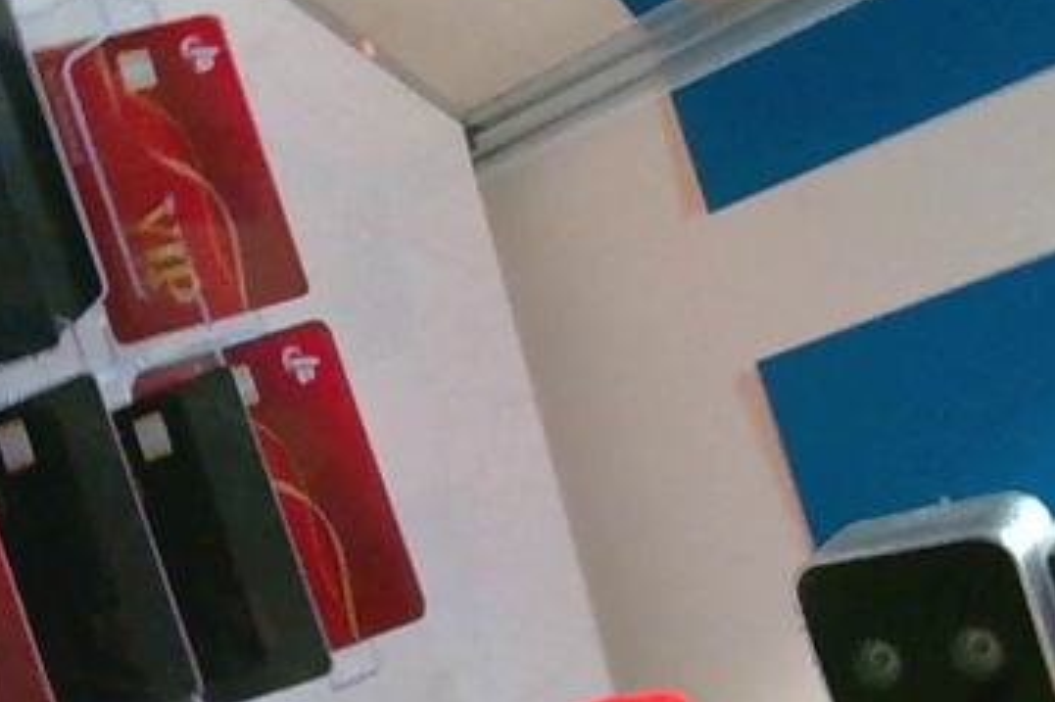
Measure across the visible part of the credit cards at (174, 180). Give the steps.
True span ≈ 8.5 cm
Edge pixels: (133, 32), (213, 317)
Span in pixels = sqrt((213 - 133)^2 + (317 - 32)^2) = 296 px
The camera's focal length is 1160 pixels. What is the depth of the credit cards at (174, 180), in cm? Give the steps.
Depth = focal length * true span / span in pixels = 1160 * 8.5 / 296 = 33.3 cm
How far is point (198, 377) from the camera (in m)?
0.305
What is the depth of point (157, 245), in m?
0.313
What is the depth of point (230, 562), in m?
0.302
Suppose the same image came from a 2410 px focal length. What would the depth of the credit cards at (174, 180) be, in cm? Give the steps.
Depth = focal length * true span / span in pixels = 2410 * 8.5 / 296 = 69.2 cm
